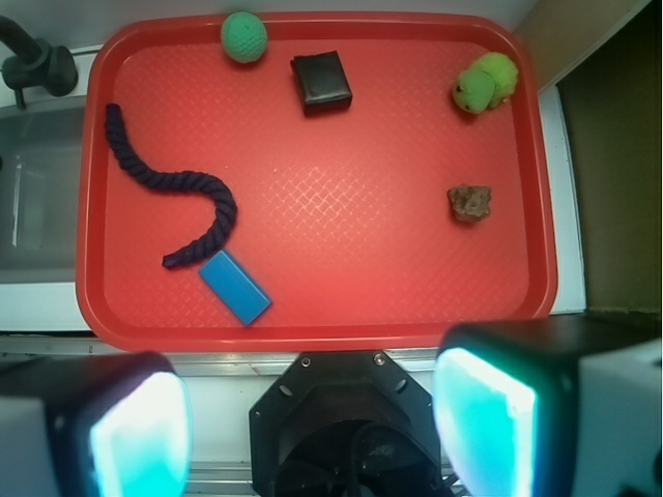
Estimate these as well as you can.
Guess how far the rock is from the lens. Answer in a sentence.

The rock sits about 0.283 metres away.

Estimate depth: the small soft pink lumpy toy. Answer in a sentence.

I don't see the small soft pink lumpy toy anywhere in the frame.

How far does the tray at pixel 311,331 lie from the point of view of this shot? Tell me briefly.

Close to 0.288 metres.

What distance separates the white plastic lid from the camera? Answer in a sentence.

I can't answer that: there isn't a white plastic lid in the photo.

